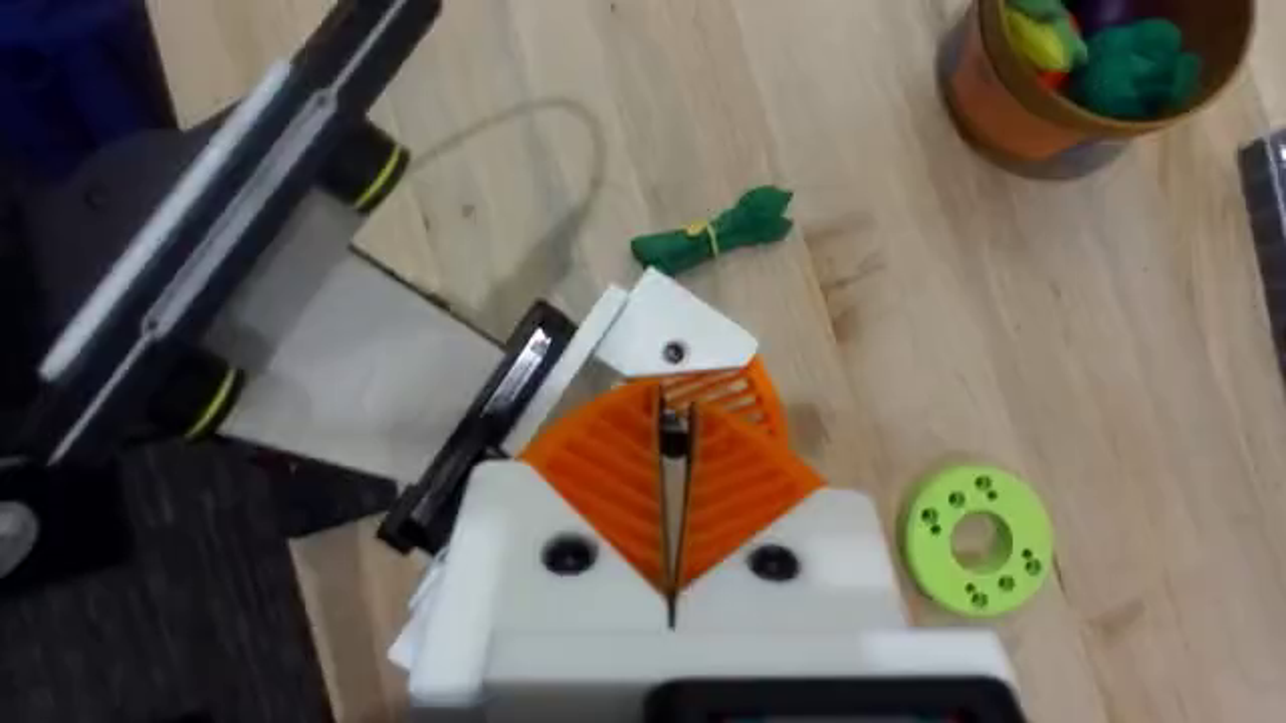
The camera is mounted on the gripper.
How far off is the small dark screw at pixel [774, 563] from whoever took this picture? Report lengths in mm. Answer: 134 millimetres.
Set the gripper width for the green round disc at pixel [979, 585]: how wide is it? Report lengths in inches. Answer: 3.5 inches.
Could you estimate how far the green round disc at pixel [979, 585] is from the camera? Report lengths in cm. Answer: 44.0 centimetres.
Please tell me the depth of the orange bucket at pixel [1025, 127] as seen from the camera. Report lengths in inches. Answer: 16.4 inches.
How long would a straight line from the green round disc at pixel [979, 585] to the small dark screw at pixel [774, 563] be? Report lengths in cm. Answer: 36.6 centimetres.
